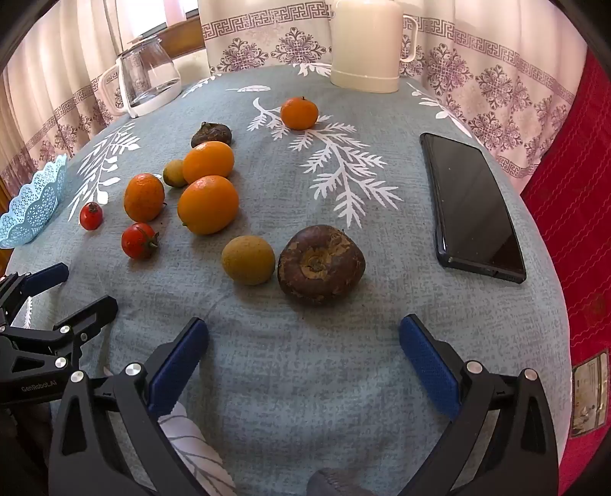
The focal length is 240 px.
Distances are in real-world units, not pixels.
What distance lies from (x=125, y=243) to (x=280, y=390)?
0.14 metres

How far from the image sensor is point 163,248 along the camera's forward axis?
0.478ft

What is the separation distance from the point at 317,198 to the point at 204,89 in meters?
0.45

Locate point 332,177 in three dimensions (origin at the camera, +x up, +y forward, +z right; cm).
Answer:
(5.7, 17.3, 2.2)

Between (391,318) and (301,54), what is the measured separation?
25.31 inches

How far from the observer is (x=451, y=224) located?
0.443 feet

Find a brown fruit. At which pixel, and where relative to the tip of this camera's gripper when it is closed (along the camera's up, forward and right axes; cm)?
[321,263], offset (3.1, -2.0, 0.7)

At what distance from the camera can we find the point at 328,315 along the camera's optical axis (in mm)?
113

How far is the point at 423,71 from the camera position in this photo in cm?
42.6

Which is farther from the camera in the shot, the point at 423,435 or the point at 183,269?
the point at 183,269

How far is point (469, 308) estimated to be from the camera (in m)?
0.11

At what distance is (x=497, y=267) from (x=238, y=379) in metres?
0.16

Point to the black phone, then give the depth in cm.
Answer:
[474,206], 14.3 cm

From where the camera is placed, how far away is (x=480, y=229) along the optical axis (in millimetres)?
130

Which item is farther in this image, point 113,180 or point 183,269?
point 113,180

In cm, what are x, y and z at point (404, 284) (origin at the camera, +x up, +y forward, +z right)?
(-1.8, 12.0, 5.5)

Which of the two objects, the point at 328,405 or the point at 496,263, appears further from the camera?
the point at 496,263

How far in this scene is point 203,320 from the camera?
106mm

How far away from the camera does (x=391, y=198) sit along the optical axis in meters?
0.16
